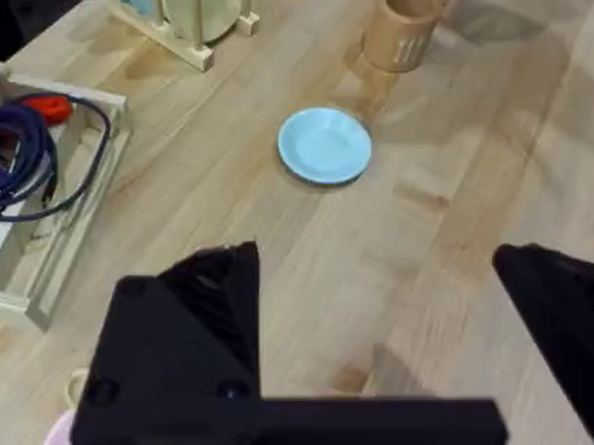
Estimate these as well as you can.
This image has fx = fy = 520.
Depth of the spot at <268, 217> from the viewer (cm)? 40.6 centimetres
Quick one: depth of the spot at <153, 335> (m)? 0.119 metres
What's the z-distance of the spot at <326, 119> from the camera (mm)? 454 millimetres
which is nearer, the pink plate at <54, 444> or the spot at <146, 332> the spot at <146, 332>
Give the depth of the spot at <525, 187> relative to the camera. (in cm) 45.3 centimetres
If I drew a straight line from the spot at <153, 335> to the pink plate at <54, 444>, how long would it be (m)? 0.233 metres
